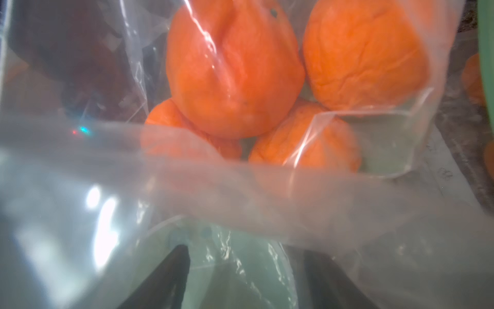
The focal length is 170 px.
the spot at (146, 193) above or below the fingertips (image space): above
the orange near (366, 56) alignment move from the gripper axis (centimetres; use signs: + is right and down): 5, -9
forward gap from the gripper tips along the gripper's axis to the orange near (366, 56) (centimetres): 2
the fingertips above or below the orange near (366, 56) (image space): below
